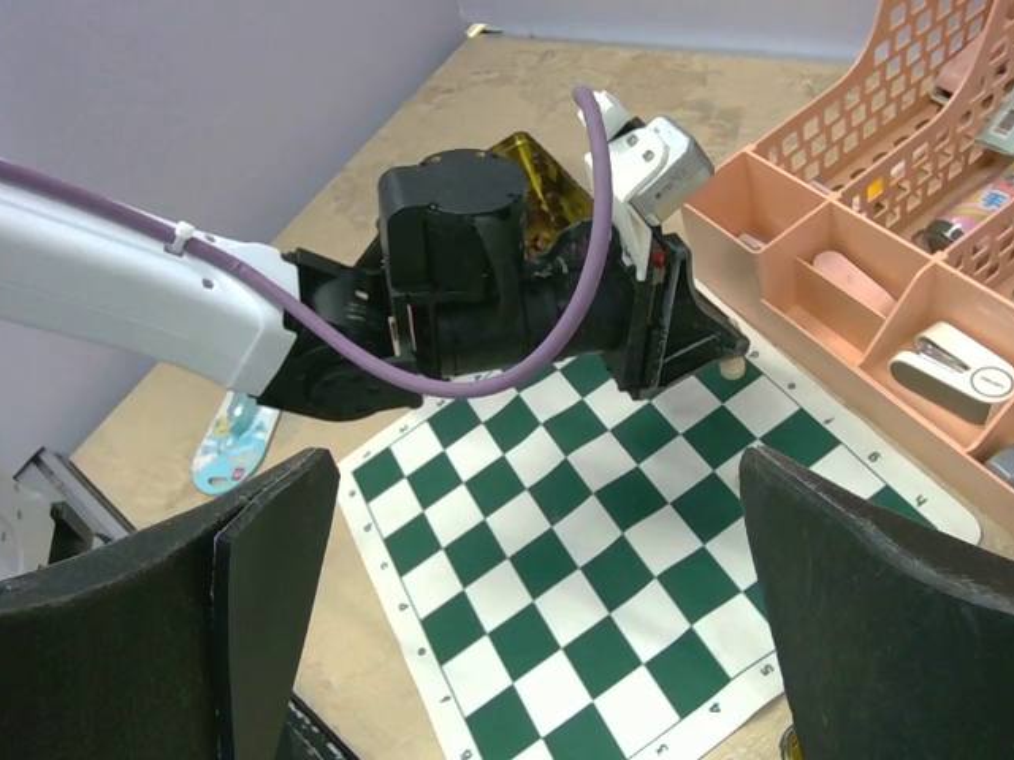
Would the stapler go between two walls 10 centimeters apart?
yes

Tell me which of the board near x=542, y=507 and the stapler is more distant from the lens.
the board

